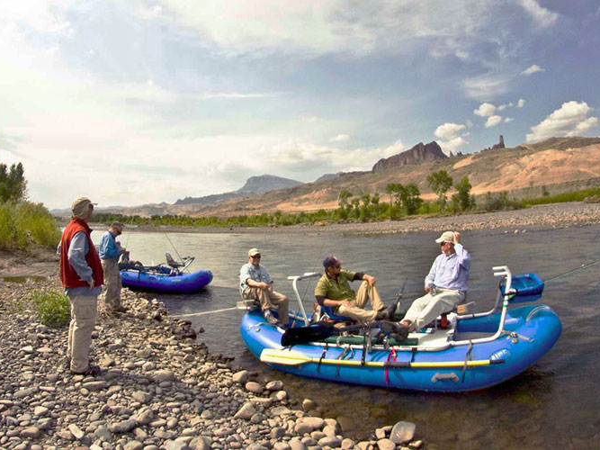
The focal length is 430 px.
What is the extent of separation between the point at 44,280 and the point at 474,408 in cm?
1495

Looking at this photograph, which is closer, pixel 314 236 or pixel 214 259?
pixel 214 259

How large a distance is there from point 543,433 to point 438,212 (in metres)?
54.4

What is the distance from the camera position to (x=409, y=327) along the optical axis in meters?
7.20

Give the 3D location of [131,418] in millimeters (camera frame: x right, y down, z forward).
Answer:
(-2026, 2327, 5164)

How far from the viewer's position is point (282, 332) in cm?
828

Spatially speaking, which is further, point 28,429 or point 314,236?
point 314,236

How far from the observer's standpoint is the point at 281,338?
7981 mm

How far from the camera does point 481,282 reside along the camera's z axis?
48.7 ft

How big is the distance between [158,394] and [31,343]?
2.83 metres

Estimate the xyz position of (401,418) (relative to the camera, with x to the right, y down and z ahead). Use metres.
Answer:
(1.44, 2.76, 6.04)

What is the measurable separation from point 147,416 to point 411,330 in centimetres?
433

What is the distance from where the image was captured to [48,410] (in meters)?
5.12

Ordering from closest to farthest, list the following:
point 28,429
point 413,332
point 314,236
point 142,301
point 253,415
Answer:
point 28,429, point 253,415, point 413,332, point 142,301, point 314,236

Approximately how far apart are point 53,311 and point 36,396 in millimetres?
3536

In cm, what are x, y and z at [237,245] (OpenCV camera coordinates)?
(-568, 184, 3860)

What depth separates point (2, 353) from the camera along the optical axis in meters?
6.73

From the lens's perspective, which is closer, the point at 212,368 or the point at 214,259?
the point at 212,368

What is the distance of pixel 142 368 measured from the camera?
6913mm

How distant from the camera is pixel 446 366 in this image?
635cm

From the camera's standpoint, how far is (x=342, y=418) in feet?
20.1

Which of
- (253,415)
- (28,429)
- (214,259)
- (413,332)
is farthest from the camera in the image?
(214,259)

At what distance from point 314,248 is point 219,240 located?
698 inches
